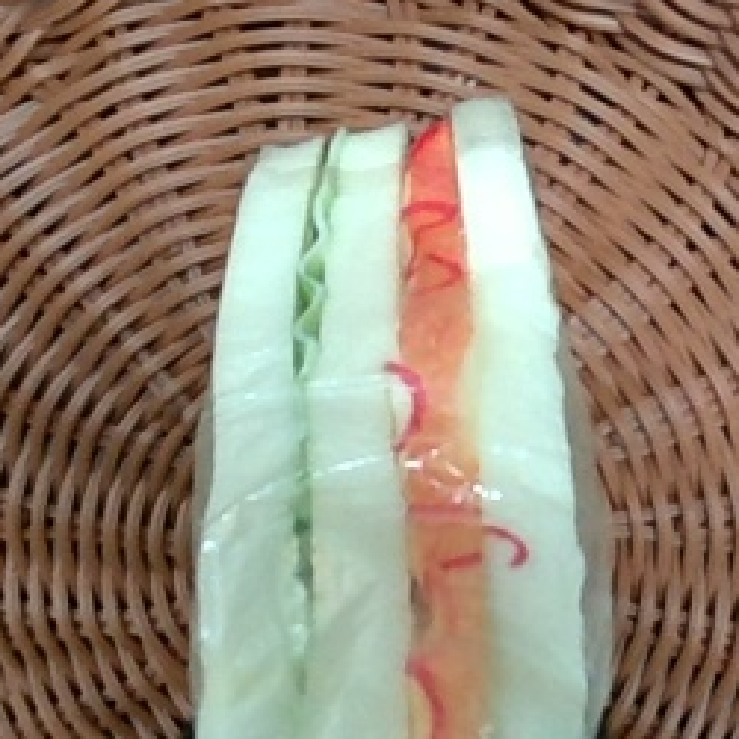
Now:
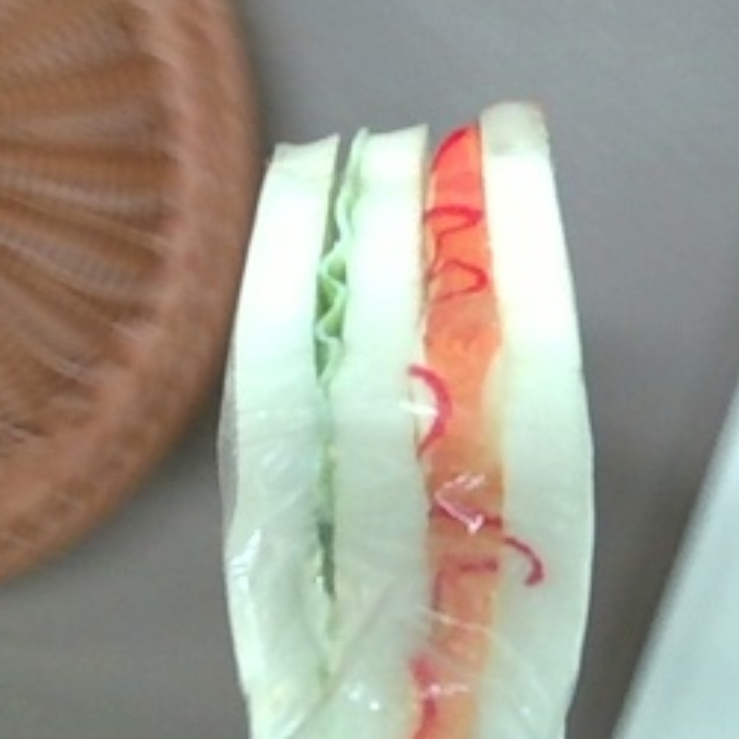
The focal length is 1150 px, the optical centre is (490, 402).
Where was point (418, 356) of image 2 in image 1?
moved
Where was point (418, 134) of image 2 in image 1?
moved
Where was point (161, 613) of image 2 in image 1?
out of view
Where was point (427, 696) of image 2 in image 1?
moved
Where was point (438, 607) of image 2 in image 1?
moved
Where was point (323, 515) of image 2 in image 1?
moved
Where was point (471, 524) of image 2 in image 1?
moved
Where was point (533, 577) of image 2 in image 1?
moved
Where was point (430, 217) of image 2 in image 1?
moved
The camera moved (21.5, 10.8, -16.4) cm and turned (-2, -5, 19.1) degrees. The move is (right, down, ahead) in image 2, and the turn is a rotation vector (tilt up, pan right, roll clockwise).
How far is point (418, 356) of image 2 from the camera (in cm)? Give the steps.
Same point in image 1: it moved, so can't triangulate
Depth by eye ≈ 16.1 cm
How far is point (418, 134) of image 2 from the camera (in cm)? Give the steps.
Same point in image 1: it moved, so can't triangulate
Depth by eye ≈ 19.5 cm
